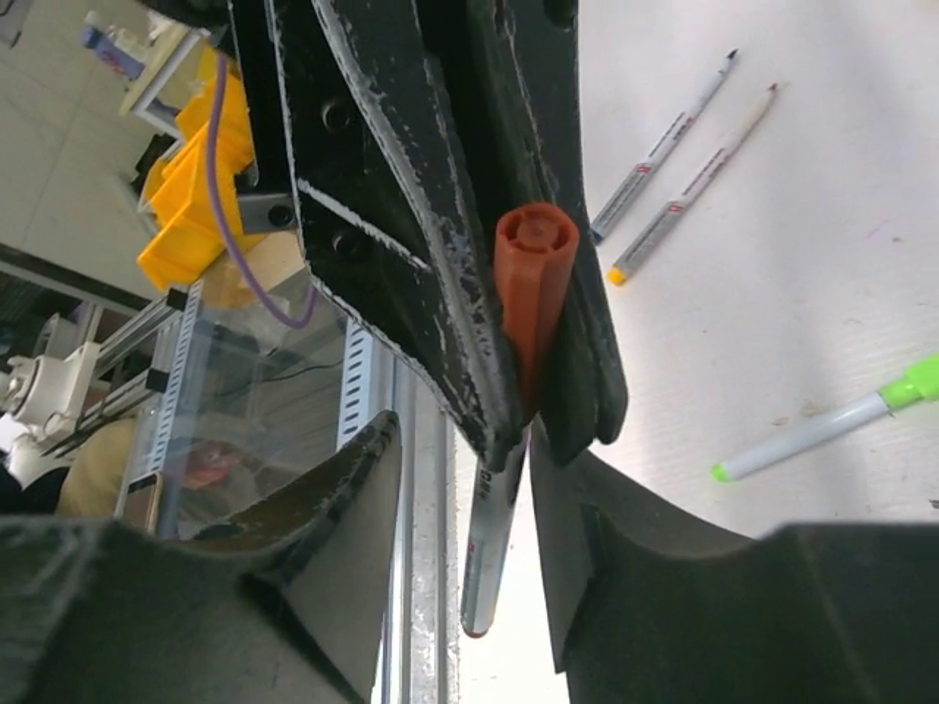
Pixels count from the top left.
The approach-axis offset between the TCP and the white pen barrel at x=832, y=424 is 0.043 m.
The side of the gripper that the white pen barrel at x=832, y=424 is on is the right.
